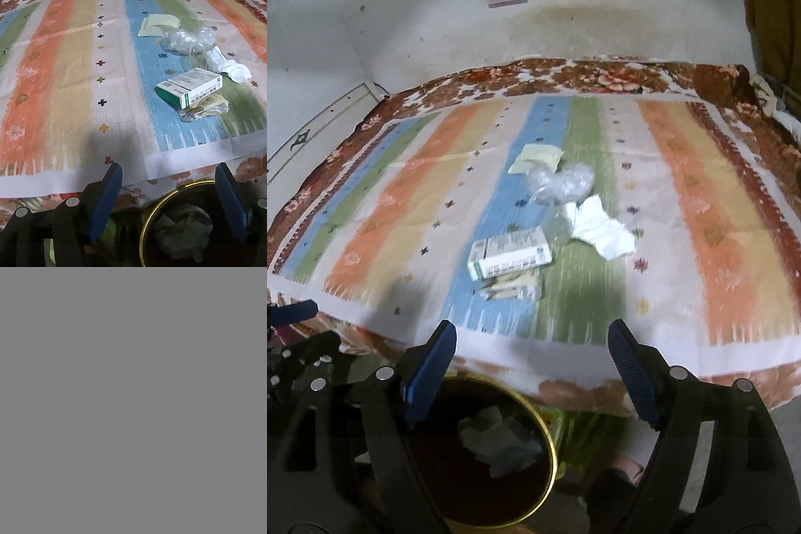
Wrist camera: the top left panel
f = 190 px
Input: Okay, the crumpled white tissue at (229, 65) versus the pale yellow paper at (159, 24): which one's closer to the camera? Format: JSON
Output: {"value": "crumpled white tissue"}
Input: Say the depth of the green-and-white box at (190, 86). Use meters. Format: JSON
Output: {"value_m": 0.284}
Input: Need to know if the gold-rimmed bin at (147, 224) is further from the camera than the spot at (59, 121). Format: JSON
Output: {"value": false}
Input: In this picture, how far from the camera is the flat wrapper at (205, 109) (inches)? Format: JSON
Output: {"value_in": 10.8}
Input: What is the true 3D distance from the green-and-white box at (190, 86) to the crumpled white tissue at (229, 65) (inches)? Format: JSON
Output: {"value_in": 5.7}
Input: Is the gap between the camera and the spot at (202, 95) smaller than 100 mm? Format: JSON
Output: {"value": false}
